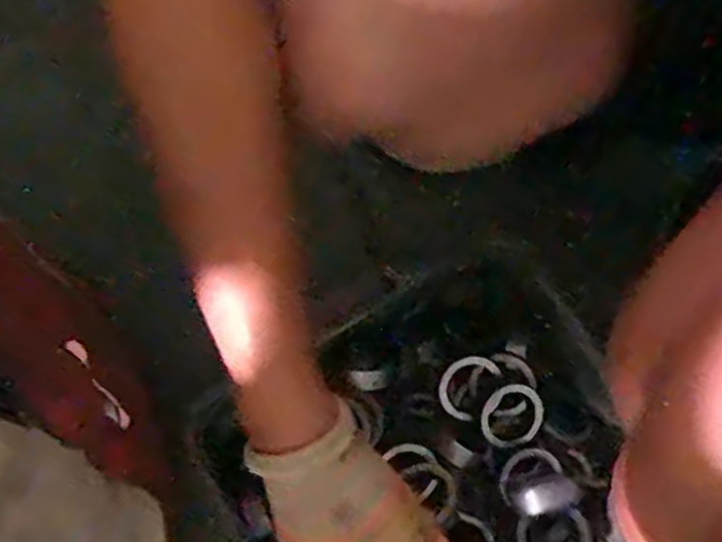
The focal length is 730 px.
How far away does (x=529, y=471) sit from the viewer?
1.855 ft

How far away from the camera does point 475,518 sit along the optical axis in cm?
54.6

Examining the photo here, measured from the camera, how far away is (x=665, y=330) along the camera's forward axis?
1.027 feet

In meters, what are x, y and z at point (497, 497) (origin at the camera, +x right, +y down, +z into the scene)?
(0.105, 0.176, 0.555)

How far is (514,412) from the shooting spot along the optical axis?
1.934 ft

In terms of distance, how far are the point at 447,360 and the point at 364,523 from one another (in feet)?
0.966

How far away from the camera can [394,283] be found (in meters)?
0.586

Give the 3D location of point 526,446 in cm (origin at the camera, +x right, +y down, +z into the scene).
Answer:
(13.0, 14.0, 57.3)

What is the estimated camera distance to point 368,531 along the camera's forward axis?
1.049ft

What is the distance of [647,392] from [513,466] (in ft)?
0.937

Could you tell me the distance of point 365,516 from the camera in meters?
0.319

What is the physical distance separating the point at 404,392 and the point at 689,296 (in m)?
0.308

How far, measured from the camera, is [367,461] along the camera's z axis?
32.3 cm

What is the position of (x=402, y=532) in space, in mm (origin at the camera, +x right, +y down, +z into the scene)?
(19, 121, 330)

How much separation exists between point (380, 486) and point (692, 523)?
0.418 feet

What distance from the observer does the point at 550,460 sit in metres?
0.570
